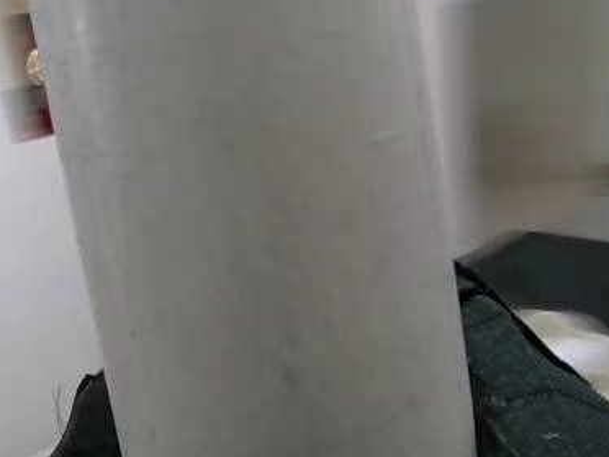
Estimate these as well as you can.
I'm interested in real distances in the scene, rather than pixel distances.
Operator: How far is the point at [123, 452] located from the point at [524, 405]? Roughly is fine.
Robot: ~4 centimeters
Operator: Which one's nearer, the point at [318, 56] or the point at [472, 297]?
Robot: the point at [318, 56]
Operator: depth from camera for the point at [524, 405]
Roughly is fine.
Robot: ~6 centimeters
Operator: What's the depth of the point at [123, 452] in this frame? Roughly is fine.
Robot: ~6 centimeters
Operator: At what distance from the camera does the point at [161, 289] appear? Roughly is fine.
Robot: ~5 centimeters
